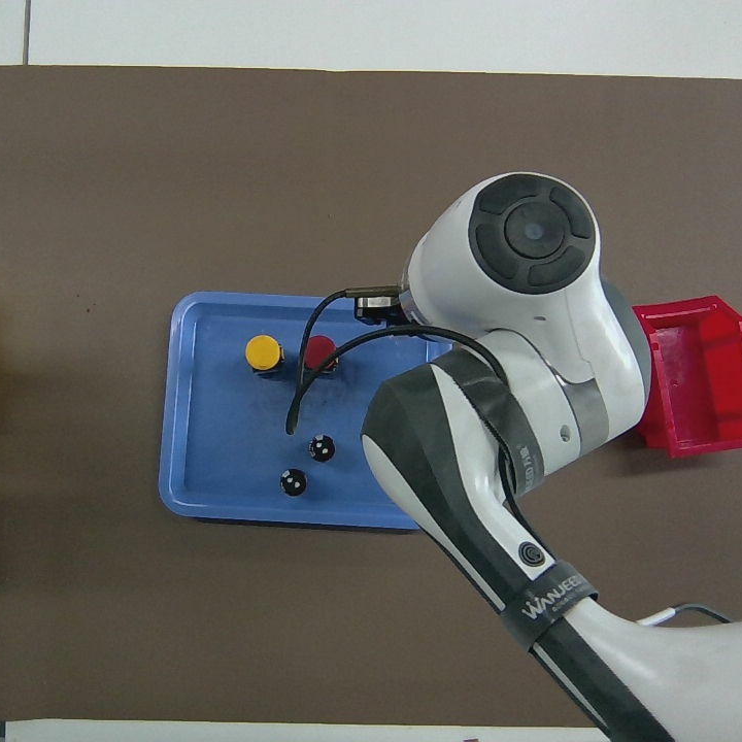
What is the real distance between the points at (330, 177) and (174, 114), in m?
0.21
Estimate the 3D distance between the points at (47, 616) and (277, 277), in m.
0.48
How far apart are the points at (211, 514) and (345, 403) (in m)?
0.20
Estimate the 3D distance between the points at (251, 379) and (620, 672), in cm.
57.7
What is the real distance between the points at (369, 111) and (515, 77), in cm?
19.1
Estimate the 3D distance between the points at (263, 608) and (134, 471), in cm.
22.3
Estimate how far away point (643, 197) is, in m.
0.88
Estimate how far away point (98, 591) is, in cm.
83.1
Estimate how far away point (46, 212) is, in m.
0.88
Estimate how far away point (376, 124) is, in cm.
89.0
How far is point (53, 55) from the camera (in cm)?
90.7
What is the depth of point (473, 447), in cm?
40.3
